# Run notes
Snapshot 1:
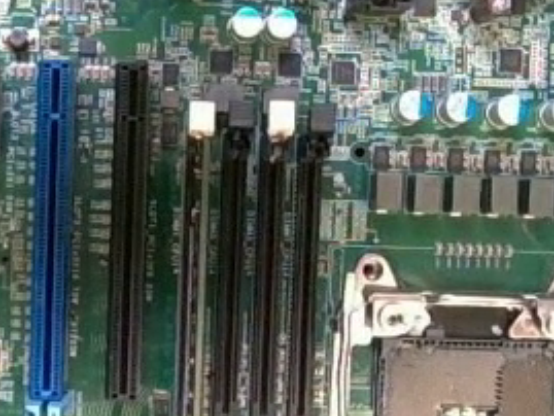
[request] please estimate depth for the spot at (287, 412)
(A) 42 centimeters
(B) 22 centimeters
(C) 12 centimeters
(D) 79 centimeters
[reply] (B)
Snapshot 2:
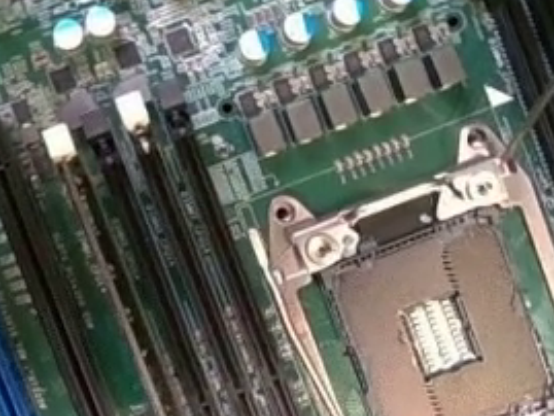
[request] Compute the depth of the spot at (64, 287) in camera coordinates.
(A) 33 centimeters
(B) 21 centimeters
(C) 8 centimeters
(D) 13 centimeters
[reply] (B)
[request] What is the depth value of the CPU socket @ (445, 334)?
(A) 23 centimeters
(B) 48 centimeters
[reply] (A)
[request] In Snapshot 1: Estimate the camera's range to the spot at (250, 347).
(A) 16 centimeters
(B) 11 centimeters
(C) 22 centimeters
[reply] (C)
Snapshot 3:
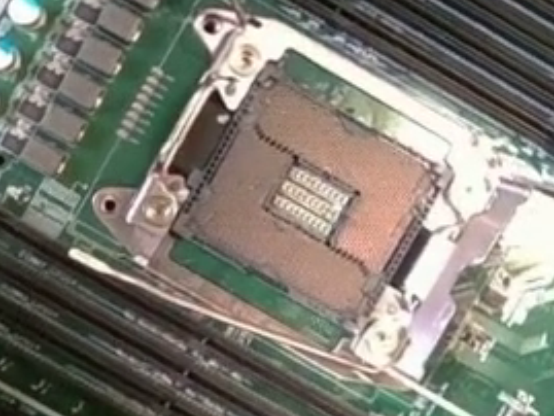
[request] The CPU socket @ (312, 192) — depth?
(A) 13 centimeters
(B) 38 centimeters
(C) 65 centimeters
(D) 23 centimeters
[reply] (D)
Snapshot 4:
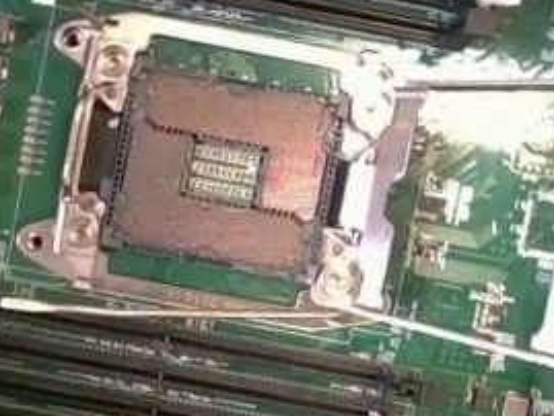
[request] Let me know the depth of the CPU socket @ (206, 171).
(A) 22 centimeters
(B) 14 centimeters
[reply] (A)
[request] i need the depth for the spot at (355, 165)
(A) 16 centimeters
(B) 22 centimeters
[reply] (B)
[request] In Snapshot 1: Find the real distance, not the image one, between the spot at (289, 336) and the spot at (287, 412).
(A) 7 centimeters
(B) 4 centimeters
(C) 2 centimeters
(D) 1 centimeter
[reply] (C)
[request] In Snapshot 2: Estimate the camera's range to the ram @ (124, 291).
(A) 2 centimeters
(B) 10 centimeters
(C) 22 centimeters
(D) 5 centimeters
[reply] (C)
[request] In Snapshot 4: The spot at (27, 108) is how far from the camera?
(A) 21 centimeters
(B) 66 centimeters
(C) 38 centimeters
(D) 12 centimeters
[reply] (A)
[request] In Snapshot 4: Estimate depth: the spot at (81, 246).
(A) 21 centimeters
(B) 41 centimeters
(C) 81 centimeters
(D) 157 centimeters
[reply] (A)
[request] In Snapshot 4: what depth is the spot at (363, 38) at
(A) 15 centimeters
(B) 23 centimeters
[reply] (B)
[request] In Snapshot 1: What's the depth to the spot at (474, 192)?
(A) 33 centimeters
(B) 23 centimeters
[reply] (B)
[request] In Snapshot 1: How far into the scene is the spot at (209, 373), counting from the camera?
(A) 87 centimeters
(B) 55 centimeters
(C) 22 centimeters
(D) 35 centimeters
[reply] (C)
